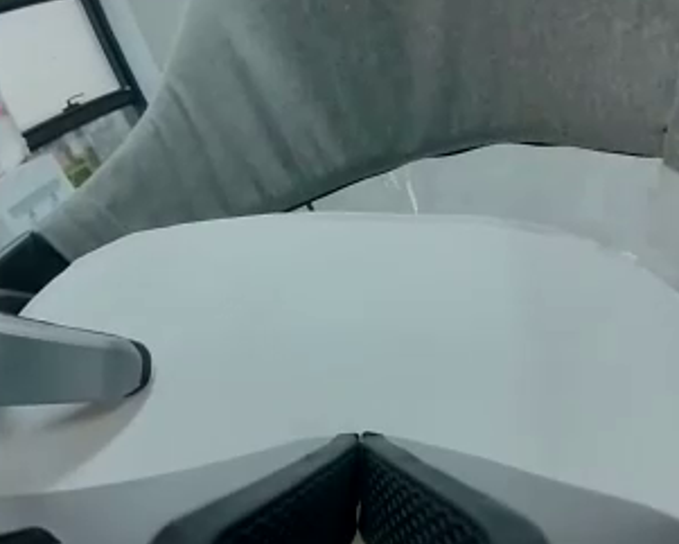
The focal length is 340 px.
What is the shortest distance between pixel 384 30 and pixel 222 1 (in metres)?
0.15

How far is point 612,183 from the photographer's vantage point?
0.97 meters

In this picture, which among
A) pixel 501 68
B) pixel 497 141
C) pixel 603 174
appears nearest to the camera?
pixel 501 68

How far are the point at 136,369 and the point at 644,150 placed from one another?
12.21 inches

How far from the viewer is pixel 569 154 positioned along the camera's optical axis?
1271 millimetres

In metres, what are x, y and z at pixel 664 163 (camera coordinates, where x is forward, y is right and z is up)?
(0.154, 0.201, 0.068)

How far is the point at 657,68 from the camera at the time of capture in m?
0.13

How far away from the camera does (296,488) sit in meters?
0.08

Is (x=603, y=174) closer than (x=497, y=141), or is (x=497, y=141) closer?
(x=497, y=141)

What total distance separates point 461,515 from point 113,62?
2.56 metres

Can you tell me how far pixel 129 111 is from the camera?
1922 millimetres

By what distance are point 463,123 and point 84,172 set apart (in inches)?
89.05

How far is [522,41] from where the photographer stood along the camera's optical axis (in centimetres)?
19.2

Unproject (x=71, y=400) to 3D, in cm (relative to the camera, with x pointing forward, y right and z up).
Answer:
(10.8, -10.2, -4.8)

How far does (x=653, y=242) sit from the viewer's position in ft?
2.30

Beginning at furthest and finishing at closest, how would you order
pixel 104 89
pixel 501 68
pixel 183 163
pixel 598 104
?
1. pixel 104 89
2. pixel 183 163
3. pixel 501 68
4. pixel 598 104

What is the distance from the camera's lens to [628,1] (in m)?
0.12

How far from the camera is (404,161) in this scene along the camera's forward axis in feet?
0.98

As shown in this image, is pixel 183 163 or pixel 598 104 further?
pixel 183 163

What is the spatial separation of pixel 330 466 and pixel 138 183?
0.913ft

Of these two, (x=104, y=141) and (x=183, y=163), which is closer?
(x=183, y=163)

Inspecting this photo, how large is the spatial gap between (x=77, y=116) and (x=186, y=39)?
79.93 inches

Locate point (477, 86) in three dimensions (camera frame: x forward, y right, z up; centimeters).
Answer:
(23.2, 10.5, 14.4)
